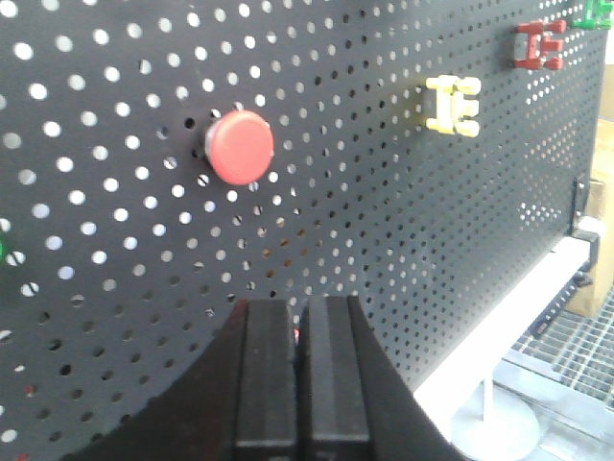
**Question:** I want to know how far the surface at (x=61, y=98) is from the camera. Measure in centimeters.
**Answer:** ~21 cm

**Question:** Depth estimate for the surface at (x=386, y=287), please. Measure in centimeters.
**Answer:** ~41 cm

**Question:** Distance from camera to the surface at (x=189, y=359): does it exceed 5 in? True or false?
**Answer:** true

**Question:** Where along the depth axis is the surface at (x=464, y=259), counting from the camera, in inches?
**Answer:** ~20 in

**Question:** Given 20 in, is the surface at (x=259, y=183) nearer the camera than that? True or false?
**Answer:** true

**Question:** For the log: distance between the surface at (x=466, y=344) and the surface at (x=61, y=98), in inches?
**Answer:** ~19 in

